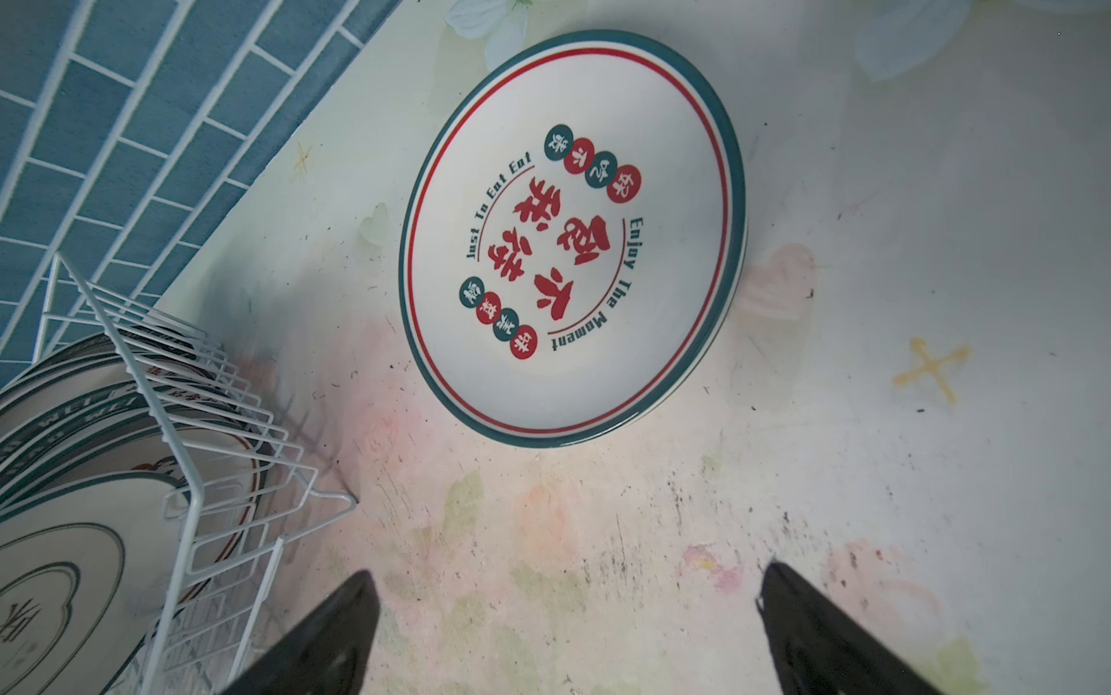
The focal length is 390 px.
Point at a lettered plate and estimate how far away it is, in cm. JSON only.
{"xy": [571, 240], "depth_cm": 21.6}
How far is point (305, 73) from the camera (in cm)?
37.7
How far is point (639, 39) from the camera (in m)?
0.182
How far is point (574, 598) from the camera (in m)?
0.222
